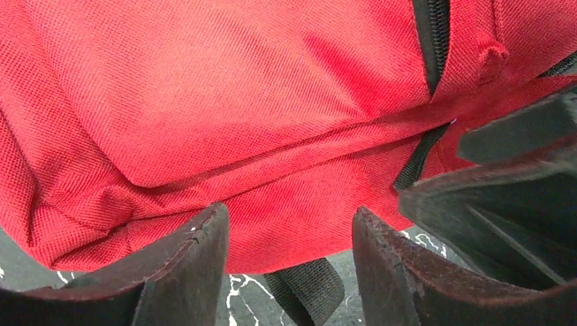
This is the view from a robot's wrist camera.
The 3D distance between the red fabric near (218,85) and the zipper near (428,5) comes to 9.0 cm.
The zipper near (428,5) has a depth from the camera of 15.1 cm.
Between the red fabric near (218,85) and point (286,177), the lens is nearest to the red fabric near (218,85).
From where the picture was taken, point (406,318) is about 7.6 cm away.
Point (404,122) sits 18.6 cm from the camera.
